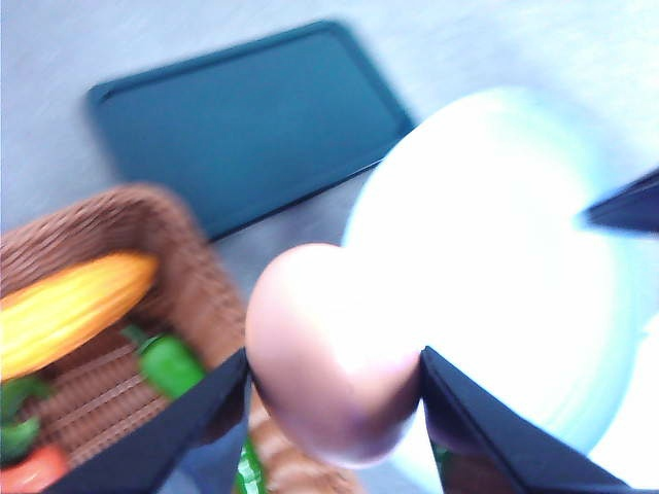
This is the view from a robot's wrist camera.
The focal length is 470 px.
Which fits the blank to make this false, farther from or closer to: 'the egg seen at x=335, y=362 is ___ the camera than the yellow corn cob seen at x=58, y=313'?
Answer: farther from
From the viewpoint of someone facing the lens, which side is the yellow corn cob seen at x=58, y=313 on when compared to the egg seen at x=335, y=362, left or right?
Answer: right
Is the claim 'the yellow corn cob seen at x=58, y=313 is nearer the camera than the egg seen at x=335, y=362' true?
Answer: no
To tow the yellow corn cob seen at x=58, y=313 further from the centre of the photo, which side of it should the rope be tied to, right or left?
Answer: left
